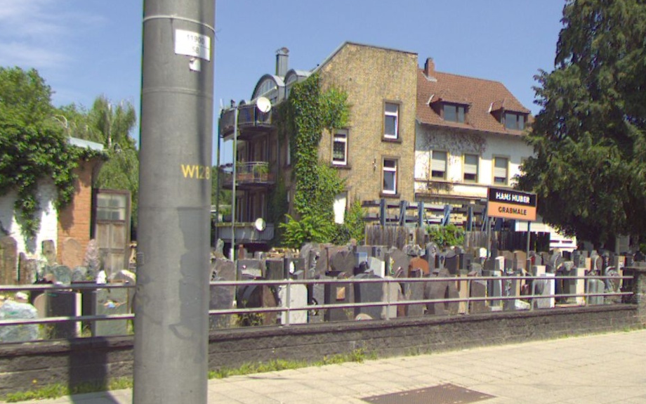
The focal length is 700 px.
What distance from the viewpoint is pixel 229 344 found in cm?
690

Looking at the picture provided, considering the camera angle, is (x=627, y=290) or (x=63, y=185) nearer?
(x=627, y=290)

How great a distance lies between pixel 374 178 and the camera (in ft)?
129

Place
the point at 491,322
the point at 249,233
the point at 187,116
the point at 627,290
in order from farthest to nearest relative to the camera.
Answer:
the point at 249,233 → the point at 627,290 → the point at 491,322 → the point at 187,116

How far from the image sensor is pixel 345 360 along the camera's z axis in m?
7.76

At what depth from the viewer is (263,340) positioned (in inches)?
281

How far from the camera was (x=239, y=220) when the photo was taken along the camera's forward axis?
48931mm

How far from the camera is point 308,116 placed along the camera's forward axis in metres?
37.8

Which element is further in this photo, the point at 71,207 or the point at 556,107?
the point at 556,107

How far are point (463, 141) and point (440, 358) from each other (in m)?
34.9

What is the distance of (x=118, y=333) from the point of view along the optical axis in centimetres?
779

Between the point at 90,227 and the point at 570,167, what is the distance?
18.1m

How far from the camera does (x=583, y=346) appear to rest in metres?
9.45

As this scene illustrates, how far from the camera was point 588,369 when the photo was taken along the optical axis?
25.9 feet

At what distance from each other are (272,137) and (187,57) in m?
39.3

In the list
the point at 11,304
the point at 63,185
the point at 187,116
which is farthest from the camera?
the point at 63,185

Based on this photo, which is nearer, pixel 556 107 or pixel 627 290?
pixel 627 290

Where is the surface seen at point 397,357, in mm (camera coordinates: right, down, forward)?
(879, 1772, 8108)

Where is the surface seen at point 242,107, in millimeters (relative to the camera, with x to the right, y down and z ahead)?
(-4689, -5307, 41638)

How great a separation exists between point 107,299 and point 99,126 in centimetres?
3961

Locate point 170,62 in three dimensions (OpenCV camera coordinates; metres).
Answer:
(-0.77, -0.67, 3.60)

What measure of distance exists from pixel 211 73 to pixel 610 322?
962 centimetres

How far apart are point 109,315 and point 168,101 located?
4.75m
